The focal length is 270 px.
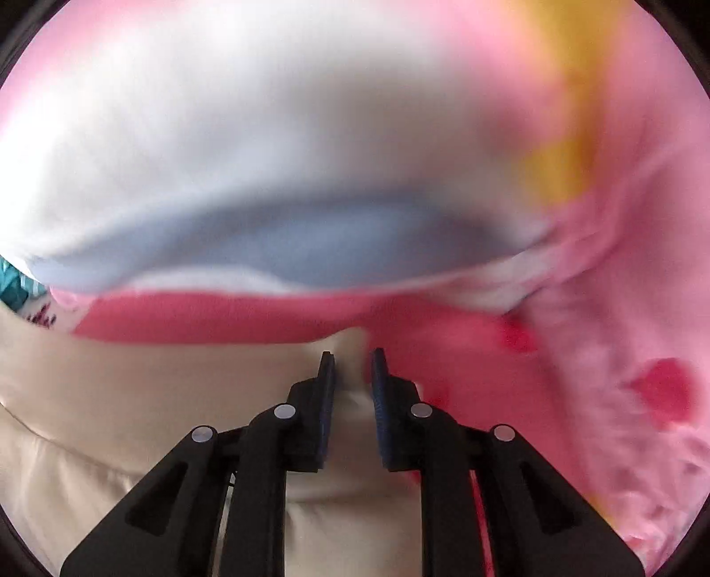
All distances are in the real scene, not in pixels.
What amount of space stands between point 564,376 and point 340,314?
0.182m

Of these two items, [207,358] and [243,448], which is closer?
[243,448]

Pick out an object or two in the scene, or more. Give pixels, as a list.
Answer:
- quilt (266, 147)

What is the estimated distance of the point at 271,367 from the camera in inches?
4.96

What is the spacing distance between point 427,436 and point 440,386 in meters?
0.087

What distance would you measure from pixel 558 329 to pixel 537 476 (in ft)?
0.571

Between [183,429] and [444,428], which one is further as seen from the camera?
[183,429]

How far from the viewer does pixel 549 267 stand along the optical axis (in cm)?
14.9

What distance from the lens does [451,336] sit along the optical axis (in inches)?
6.58

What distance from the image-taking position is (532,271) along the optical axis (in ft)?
0.506

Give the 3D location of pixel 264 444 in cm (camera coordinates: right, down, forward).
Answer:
(-2.4, 4.1, 6.3)

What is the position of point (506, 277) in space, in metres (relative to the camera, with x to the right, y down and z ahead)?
(0.101, -0.011, 0.159)

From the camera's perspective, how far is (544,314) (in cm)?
19.0

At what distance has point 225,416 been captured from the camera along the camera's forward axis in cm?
11.0

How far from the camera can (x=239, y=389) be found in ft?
0.389

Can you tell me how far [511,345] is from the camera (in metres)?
0.174

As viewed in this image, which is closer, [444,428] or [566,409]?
[444,428]

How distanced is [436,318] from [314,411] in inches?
4.38
